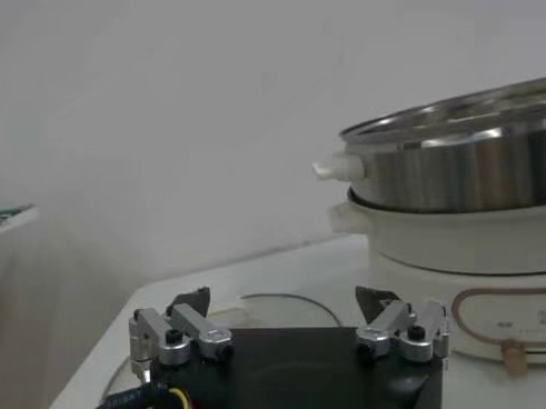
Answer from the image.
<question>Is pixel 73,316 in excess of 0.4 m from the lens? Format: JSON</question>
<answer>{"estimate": true}</answer>
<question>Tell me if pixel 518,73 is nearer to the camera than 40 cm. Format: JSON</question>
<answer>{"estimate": false}</answer>
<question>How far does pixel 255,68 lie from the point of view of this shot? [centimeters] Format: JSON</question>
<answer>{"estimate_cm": 65.7}</answer>
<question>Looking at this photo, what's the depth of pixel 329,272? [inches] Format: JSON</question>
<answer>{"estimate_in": 23.1}</answer>
